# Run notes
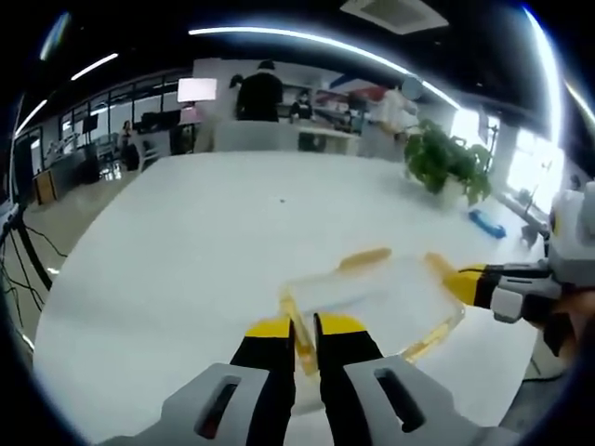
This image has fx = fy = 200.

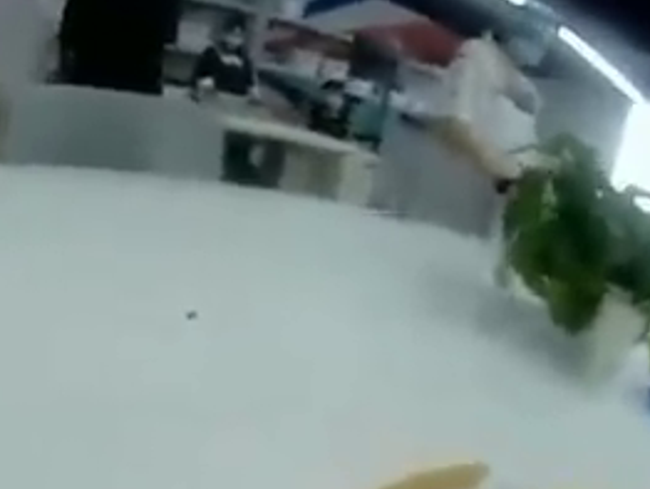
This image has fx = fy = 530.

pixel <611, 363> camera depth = 64 centimetres
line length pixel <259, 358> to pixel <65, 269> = 21 centimetres
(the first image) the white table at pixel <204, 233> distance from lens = 31 centimetres
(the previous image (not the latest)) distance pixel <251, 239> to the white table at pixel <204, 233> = 9 centimetres
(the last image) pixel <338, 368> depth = 44 centimetres
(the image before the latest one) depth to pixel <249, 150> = 94 centimetres
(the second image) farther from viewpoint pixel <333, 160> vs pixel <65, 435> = pixel <333, 160>
